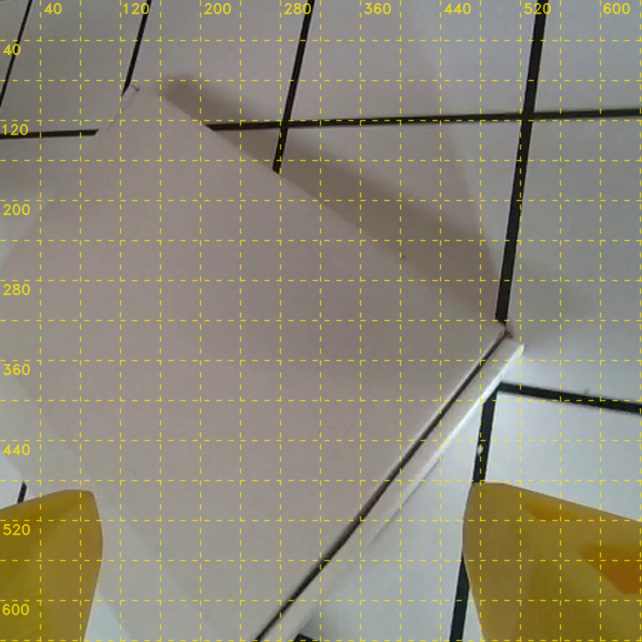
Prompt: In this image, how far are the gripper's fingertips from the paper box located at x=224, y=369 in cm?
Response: 12.3 centimeters

